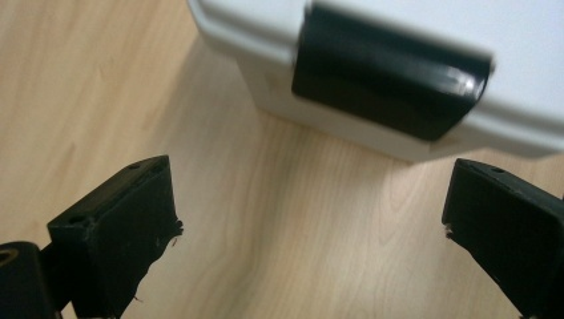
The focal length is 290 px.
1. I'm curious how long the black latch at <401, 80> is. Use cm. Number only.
6.6
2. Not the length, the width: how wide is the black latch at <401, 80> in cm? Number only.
3.5
